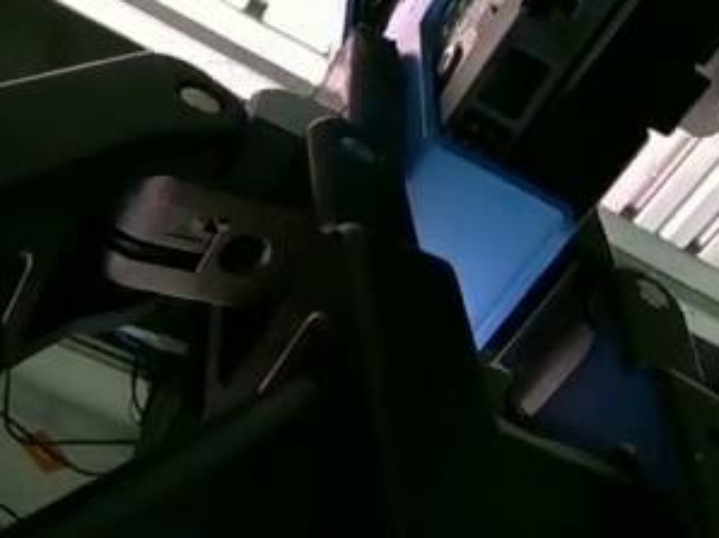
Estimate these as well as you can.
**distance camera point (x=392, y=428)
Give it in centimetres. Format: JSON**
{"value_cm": 7.6}

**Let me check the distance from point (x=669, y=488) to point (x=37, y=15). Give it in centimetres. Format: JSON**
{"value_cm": 129.5}

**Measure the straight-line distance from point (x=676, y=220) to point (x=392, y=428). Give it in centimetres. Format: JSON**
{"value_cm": 40.8}

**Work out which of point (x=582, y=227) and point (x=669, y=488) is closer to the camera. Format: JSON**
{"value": "point (x=669, y=488)"}

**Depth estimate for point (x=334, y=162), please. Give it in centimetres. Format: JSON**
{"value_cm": 10.9}

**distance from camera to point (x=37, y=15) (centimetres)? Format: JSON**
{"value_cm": 125.0}

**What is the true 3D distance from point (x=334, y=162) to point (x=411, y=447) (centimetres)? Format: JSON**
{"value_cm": 4.3}

